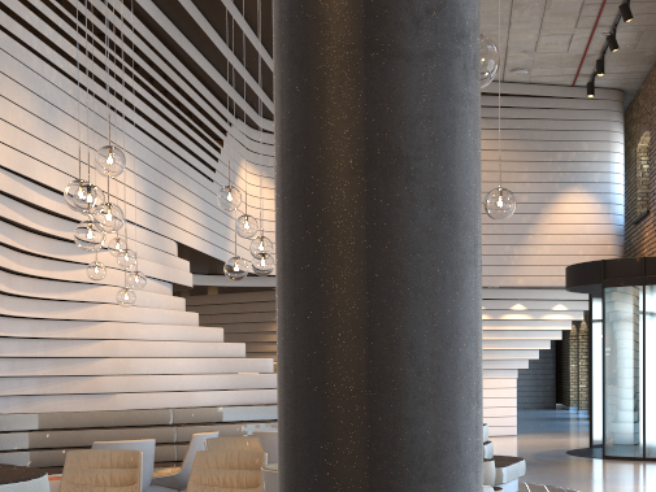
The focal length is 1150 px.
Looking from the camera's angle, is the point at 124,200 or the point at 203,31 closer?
the point at 124,200

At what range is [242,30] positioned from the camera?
15004mm

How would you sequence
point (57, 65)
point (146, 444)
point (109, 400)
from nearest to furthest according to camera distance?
point (146, 444) < point (57, 65) < point (109, 400)

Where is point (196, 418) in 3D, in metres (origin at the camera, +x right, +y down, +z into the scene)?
(-1.38, 1.81, 11.96)

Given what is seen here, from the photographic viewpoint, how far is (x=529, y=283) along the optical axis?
1990 cm

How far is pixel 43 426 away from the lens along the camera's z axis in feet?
36.1

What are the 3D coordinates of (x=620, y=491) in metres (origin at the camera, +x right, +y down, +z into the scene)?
(3.02, 2.52, 11.56)

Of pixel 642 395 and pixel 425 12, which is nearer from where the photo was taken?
pixel 425 12

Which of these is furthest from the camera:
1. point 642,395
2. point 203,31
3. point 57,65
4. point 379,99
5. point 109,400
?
point 642,395

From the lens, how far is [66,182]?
1040 centimetres

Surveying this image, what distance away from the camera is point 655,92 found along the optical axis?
1874cm

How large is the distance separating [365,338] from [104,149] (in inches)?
178

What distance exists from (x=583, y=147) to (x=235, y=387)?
984cm

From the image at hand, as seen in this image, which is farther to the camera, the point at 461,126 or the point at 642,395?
the point at 642,395

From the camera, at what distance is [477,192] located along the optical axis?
2055 millimetres

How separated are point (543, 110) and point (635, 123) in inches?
74.7

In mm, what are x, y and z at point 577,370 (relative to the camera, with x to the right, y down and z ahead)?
(6908, 3435, 31442)

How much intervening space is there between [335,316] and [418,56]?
1.49 ft

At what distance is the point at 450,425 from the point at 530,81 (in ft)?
60.8

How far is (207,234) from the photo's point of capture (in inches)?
622

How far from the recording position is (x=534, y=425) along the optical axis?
25.2 m

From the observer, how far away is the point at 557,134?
66.4ft

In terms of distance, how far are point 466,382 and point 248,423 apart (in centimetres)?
1037
